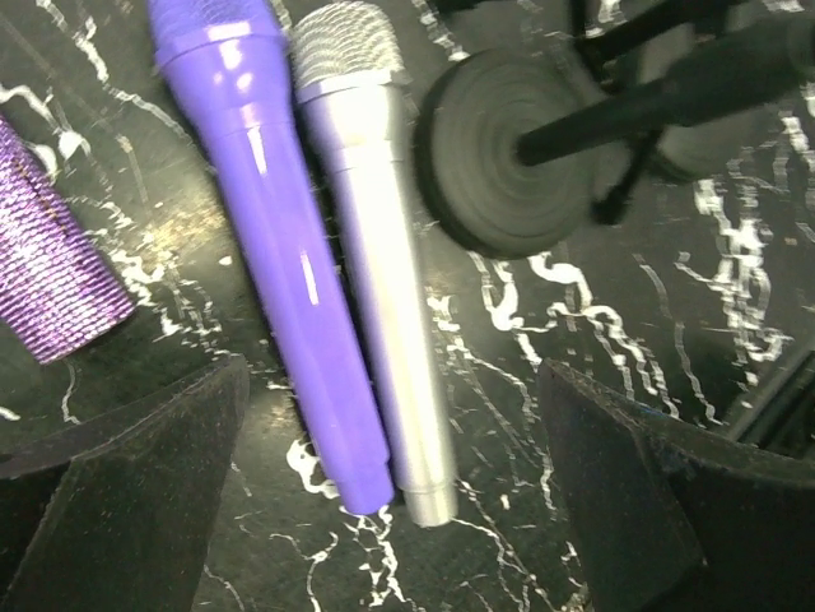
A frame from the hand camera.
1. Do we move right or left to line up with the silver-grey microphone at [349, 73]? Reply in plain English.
Relative to my fingers, the silver-grey microphone at [349, 73] is on my left.
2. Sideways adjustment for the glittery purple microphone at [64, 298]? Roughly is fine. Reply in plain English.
In the left-right direction, the glittery purple microphone at [64, 298] is displaced from the claw by 4in to the left.
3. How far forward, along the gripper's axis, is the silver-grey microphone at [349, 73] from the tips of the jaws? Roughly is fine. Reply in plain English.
Ignoring sideways offset, the silver-grey microphone at [349, 73] is ahead of the fingertips along the tool axis by 4in.
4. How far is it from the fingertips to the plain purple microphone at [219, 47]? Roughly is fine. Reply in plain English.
The distance separating the plain purple microphone at [219, 47] from the fingertips is 5in.
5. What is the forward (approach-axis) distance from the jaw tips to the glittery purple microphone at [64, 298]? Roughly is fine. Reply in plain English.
Moving straight along its axis, the tool tip reaches the level of the glittery purple microphone at [64, 298] after 1in.
